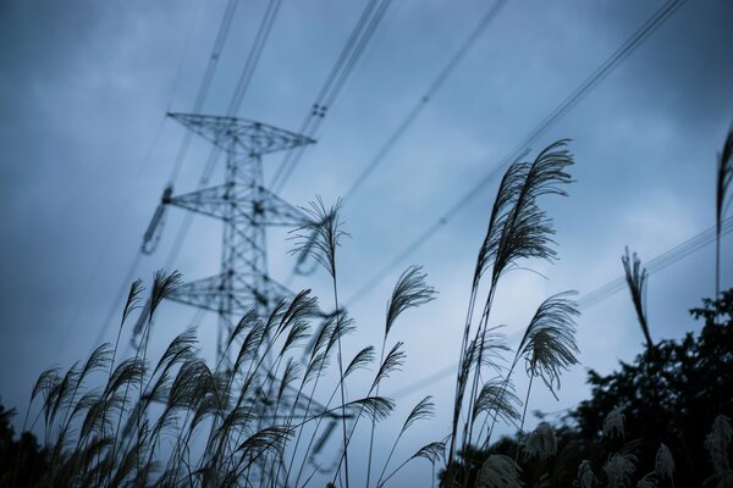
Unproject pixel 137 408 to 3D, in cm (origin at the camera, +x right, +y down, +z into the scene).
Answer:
(-170, 122, 417)

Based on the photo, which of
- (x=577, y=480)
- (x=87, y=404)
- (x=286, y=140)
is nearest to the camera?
(x=577, y=480)

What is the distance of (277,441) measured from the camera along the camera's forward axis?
279cm

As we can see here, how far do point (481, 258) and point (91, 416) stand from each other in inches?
122

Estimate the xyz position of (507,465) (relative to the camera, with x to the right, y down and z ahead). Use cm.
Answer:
(53, 83, 212)

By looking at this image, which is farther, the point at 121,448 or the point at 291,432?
the point at 121,448

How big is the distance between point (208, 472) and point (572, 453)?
1932mm

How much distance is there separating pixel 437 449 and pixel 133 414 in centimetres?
285

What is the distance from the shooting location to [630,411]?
36.8 feet

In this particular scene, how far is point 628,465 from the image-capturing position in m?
2.79

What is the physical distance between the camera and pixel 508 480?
2.07 m

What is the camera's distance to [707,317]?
9961 millimetres

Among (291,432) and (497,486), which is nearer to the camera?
(497,486)

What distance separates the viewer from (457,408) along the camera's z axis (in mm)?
2449

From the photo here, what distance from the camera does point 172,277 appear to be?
12.5 feet

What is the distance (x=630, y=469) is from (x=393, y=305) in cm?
145

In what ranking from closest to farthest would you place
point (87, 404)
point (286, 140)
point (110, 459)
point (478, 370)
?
point (478, 370)
point (110, 459)
point (87, 404)
point (286, 140)

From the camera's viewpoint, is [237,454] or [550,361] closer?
[550,361]

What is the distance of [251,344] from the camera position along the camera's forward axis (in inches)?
142

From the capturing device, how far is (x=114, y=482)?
353cm

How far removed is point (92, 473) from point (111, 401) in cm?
60

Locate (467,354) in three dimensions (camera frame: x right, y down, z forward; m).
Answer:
(0.47, 0.52, 2.65)

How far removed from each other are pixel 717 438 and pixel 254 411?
2651 mm
